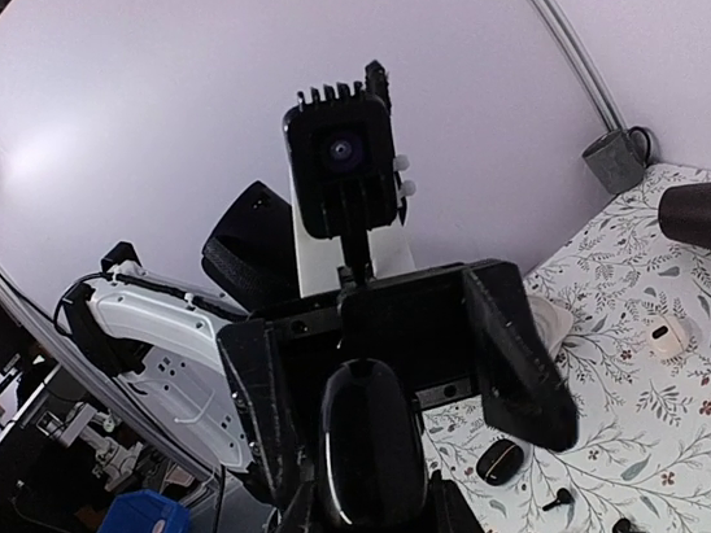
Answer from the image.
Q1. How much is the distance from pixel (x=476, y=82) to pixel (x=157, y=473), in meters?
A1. Best guess: 1.292 m.

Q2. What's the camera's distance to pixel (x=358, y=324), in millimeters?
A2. Maybe 176 mm.

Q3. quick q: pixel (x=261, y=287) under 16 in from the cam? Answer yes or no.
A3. Yes

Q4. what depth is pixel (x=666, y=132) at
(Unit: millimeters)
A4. Roughly 570 mm from the viewpoint.

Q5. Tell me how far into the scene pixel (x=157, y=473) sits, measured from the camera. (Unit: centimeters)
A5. It's 112.7 cm away.

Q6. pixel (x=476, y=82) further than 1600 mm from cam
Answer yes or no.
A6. No

